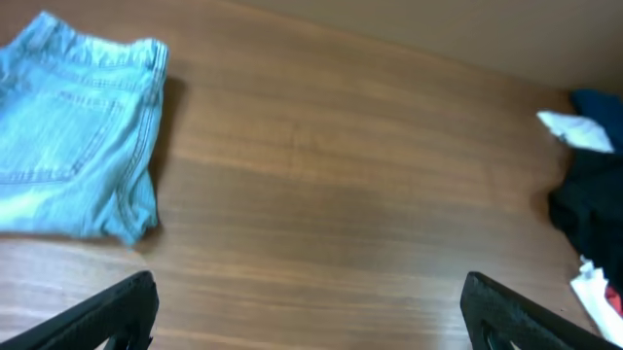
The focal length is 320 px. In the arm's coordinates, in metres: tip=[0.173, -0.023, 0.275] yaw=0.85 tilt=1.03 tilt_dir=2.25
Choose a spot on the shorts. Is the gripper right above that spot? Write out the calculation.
Shorts: at (83, 82)
Going straight down, the gripper lands at: (237, 343)
Gap right in the picture: about -0.232 m
Gap up in the picture: about 0.286 m
Picture right, in the arm's axes = (cos(yaw), sin(yaw)) = (cos(0.85), sin(0.85)) = (0.660, 0.751)
Picture up, in the arm's axes = (-sin(yaw), cos(yaw)) = (-0.751, 0.660)
Move = gap right * picture right + gap up * picture up = -0.232 * (0.660, 0.751) + 0.286 * (-0.751, 0.660) = (-0.368, 0.015) m
Target = tip + move = (0.173, -0.023) + (-0.368, 0.015) = (-0.195, -0.008) m
Length of the move = sqrt((-0.368)^2 + 0.015^2) = 0.368 m
Lined up (within 0.02 m)? 0.368 >= 0.02, so no
